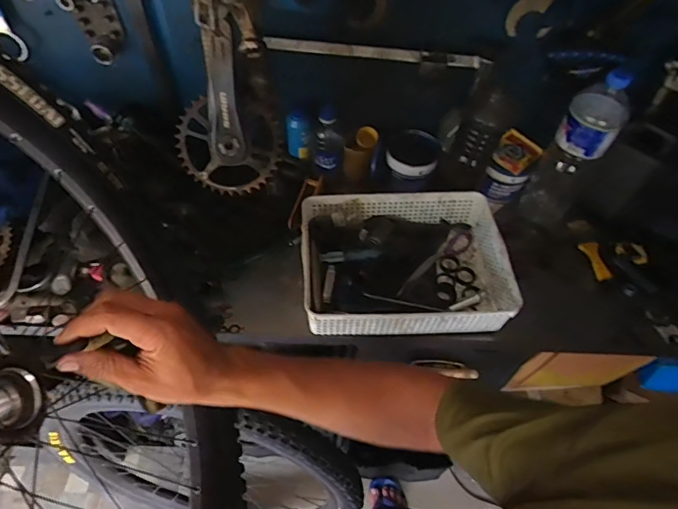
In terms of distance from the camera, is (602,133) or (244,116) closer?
(244,116)

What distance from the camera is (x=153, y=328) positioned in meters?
0.364

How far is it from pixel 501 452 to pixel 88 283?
27.00 inches

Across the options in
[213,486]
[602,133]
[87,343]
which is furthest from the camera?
[602,133]

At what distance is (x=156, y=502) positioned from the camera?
4.035 feet

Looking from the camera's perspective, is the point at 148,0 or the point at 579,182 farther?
the point at 579,182

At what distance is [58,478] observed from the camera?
4.404 ft

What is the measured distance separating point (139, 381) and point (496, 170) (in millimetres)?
720

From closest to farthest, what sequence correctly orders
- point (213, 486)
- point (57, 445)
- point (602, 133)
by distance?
point (213, 486)
point (602, 133)
point (57, 445)

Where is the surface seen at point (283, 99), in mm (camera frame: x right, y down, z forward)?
(-98, -275, 812)

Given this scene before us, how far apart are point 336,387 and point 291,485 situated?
2.497 ft

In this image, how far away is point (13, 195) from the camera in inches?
29.04

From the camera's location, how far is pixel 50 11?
0.742 meters

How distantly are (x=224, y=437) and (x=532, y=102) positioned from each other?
80.4 cm

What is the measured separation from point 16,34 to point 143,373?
698mm

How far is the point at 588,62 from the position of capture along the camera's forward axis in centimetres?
75.5

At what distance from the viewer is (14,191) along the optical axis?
2.423 feet

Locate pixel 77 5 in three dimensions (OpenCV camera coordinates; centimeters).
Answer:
(-40.9, -38.9, 71.4)

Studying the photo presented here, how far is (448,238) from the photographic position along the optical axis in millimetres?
843

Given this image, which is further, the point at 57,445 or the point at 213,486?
the point at 57,445

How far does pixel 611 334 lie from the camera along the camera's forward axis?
0.734 m

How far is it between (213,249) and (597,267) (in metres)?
0.679

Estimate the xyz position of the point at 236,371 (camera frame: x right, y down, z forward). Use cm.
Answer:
(-9.1, 10.5, 40.9)
